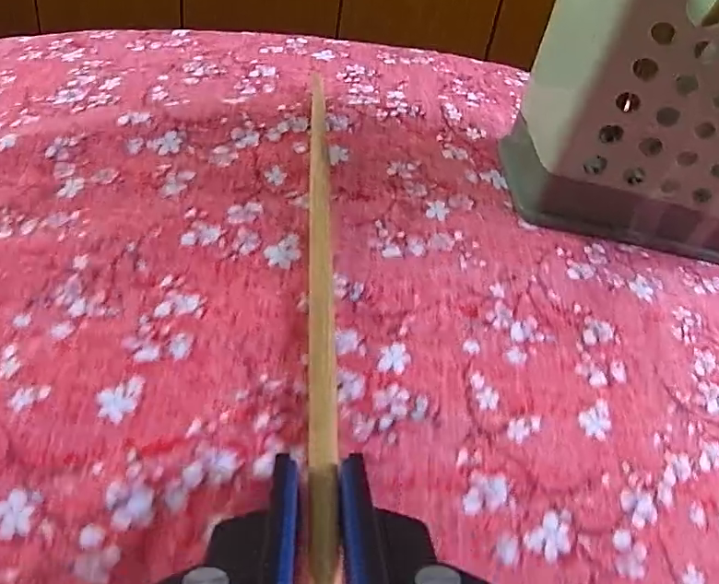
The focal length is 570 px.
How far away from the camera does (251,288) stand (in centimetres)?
16.4

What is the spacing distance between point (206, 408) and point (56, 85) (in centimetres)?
18.9

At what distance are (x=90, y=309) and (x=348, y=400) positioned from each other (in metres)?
0.08

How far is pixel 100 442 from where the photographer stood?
0.402 feet

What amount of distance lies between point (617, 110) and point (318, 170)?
0.11m

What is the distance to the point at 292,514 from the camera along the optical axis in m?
0.10

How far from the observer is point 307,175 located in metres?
0.20

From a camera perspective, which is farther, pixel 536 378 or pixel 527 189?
pixel 527 189

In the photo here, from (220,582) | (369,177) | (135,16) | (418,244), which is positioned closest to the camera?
(220,582)

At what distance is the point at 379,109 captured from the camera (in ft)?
0.80

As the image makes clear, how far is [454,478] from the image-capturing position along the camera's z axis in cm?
13.4

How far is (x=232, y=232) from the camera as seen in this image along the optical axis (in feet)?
0.58

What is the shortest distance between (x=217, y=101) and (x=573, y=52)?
0.475 ft

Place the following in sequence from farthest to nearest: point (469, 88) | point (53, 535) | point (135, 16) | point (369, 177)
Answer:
point (135, 16) > point (469, 88) > point (369, 177) > point (53, 535)

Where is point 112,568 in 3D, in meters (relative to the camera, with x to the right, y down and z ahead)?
(-0.053, 0.060, 0.104)

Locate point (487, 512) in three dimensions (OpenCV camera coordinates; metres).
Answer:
(0.032, 0.053, 0.129)

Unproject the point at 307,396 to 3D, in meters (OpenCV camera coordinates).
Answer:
(-0.013, 0.026, 0.141)

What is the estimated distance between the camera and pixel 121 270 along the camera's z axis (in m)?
0.16

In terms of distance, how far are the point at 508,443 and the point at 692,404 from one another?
7.4 cm

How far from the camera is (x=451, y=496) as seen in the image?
0.428ft

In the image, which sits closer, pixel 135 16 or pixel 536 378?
pixel 536 378

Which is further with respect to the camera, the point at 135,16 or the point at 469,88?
the point at 135,16

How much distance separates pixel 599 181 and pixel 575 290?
4.5 centimetres
